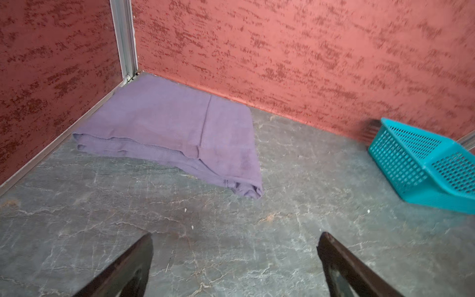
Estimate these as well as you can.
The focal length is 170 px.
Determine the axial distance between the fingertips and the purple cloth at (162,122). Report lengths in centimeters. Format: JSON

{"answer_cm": 29}

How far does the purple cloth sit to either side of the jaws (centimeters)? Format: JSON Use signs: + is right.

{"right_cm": -15}

